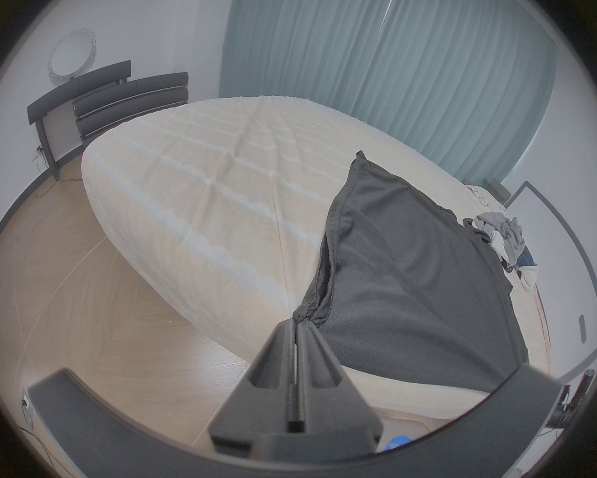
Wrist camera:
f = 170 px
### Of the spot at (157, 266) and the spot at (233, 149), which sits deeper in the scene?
spot at (233, 149)

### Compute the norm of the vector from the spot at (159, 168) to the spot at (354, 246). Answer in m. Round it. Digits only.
0.29

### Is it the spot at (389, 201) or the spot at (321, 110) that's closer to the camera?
spot at (389, 201)

